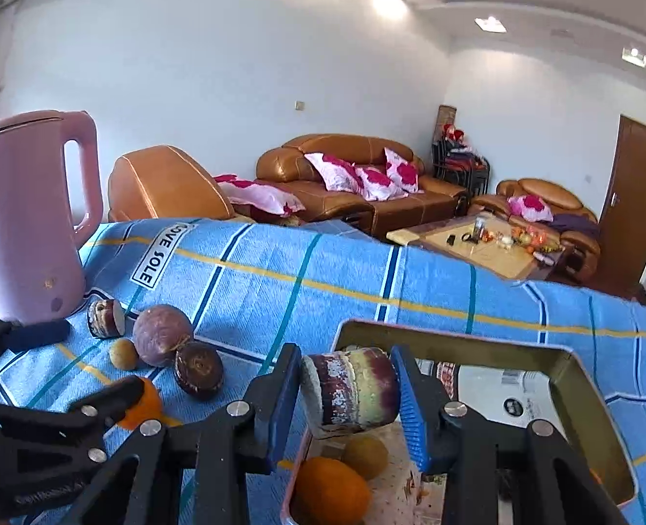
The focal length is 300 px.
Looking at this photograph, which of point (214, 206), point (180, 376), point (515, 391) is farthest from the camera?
point (214, 206)

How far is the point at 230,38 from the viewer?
1718 millimetres

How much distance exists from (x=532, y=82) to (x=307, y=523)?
4.57 m

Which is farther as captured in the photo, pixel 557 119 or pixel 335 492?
pixel 557 119

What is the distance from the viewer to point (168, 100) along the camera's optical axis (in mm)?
1660

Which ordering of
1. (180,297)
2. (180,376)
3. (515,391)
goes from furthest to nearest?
(180,297) → (515,391) → (180,376)

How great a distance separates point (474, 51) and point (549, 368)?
4.77 m

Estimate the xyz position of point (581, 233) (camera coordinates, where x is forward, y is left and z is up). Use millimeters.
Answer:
(2175, -2594, 326)

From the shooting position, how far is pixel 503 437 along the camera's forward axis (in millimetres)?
60

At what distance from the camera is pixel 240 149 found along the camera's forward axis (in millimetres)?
2210

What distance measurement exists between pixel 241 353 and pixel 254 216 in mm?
1177

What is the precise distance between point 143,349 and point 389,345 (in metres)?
0.18

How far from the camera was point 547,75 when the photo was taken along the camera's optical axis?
2524 mm

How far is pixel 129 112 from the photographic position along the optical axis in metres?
1.50

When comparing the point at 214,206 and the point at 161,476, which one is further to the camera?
the point at 214,206

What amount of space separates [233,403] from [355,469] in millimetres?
92

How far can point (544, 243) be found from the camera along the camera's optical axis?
1.51m

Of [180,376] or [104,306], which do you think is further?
[104,306]

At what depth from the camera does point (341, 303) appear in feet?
0.83

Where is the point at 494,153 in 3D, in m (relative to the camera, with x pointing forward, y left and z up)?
(3.403, -2.294, 1.509)

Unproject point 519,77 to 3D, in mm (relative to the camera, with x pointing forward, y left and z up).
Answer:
(2826, -2582, 2564)

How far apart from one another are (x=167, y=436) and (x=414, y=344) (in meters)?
0.18

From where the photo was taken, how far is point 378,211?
2067mm
